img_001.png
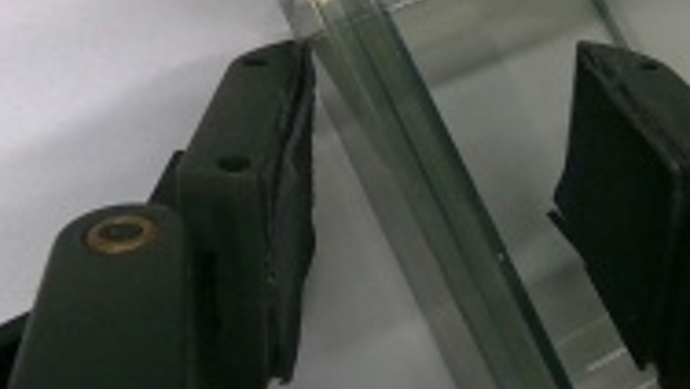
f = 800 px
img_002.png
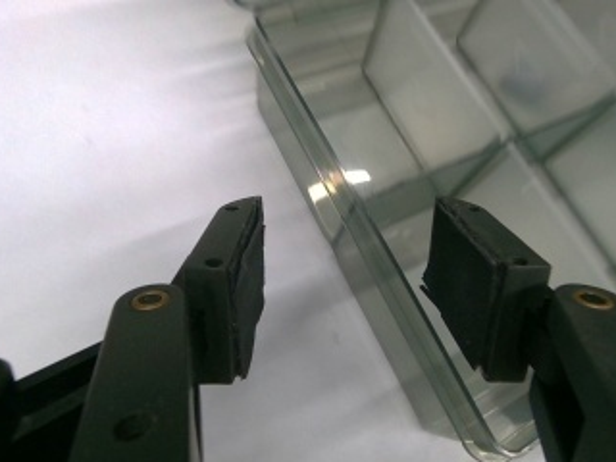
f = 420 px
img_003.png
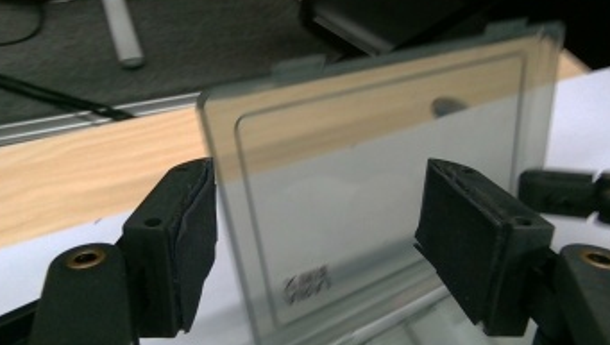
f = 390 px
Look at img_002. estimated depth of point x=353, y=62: 16.2 centimeters
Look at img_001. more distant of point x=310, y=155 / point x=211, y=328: point x=310, y=155
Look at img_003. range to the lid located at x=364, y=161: 19.0 centimeters
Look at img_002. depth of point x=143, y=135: 14.6 centimeters
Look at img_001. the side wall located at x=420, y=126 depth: 6.9 centimeters
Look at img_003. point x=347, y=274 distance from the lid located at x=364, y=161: 6.1 centimeters
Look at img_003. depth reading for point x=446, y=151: 21.8 centimeters
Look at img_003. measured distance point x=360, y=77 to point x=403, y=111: 3.3 centimeters
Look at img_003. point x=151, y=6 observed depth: 141.4 centimeters
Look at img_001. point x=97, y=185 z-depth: 10.6 centimeters
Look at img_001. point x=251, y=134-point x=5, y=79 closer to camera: point x=251, y=134
